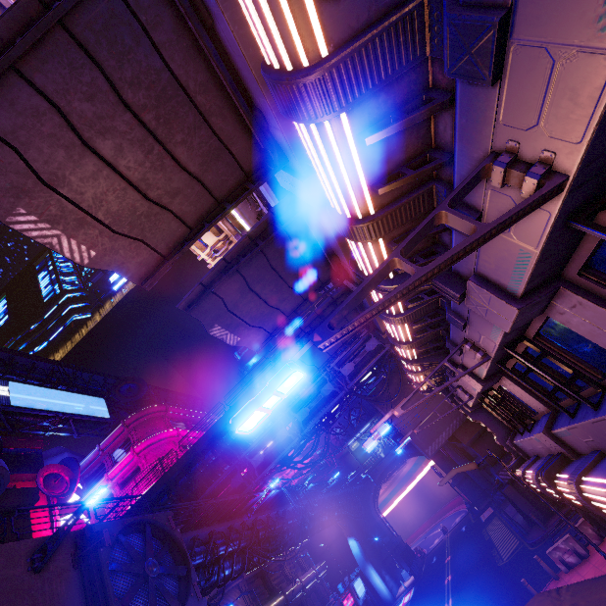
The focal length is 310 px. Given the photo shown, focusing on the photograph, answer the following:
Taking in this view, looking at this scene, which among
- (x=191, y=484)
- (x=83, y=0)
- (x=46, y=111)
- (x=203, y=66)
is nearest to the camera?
(x=83, y=0)

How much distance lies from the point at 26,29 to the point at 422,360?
33.6ft

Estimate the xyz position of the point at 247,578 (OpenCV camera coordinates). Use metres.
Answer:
(-6.23, 30.81, 34.64)

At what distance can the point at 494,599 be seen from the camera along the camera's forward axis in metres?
19.0

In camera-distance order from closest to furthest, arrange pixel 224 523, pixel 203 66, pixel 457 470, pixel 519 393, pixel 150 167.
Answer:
pixel 203 66, pixel 150 167, pixel 519 393, pixel 457 470, pixel 224 523

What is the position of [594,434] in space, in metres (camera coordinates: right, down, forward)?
(5.15, 2.34, 5.59)

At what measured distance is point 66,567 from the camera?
10661 mm

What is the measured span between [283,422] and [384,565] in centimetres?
3882

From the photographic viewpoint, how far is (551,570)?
15.1 meters

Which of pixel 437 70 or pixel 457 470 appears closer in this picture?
pixel 437 70

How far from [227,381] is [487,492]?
56041 millimetres

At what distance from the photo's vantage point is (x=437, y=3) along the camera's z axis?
2.25 metres

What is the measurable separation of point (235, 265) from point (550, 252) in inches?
250

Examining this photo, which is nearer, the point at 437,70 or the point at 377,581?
the point at 437,70

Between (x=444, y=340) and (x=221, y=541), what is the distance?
19.8 m

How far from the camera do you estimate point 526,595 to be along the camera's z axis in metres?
16.5

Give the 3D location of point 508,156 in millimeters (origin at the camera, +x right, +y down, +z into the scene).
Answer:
(1675, -1195, 2601)

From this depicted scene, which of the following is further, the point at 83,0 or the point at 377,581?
the point at 377,581

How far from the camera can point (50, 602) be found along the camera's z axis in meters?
9.62

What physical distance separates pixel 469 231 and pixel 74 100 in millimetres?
5645

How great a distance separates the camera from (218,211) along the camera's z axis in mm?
6975

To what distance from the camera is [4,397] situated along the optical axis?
35.6 meters

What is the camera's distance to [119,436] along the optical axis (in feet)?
143
